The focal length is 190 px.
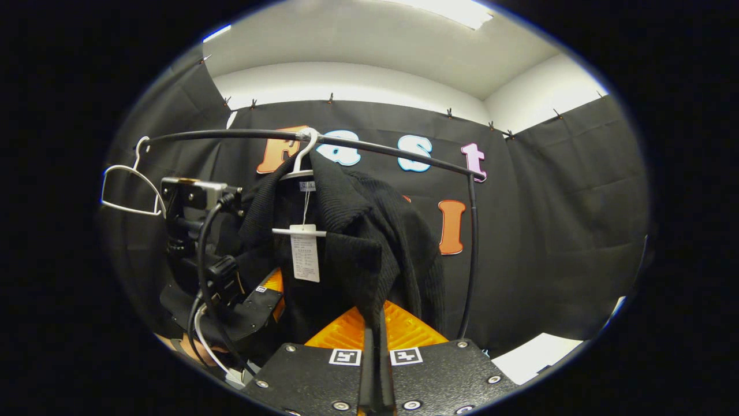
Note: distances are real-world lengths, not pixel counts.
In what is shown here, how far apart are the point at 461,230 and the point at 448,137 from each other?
656 mm

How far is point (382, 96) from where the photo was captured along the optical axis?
1526mm

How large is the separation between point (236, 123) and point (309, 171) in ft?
3.801

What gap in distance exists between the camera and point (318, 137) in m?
0.292

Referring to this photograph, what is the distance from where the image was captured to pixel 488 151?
1.024 m

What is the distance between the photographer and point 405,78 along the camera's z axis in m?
1.625

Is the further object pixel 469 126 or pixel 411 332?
pixel 469 126

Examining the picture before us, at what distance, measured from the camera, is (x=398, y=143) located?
3.112ft

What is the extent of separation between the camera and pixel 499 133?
3.553 ft

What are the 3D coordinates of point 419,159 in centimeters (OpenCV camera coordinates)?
(10.4, -12.9, 36.9)

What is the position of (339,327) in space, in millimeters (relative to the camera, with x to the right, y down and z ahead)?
(-20, 84, 96)

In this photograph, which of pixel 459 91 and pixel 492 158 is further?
pixel 459 91

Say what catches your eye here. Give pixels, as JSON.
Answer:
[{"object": "jacket", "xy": [369, 230]}, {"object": "empty hanger", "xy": [130, 190]}]

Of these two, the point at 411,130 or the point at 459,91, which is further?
the point at 459,91

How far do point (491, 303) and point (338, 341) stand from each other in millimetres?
1237

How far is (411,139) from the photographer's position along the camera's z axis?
960mm

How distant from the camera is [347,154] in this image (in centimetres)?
93.7

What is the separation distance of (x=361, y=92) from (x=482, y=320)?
2.409 m
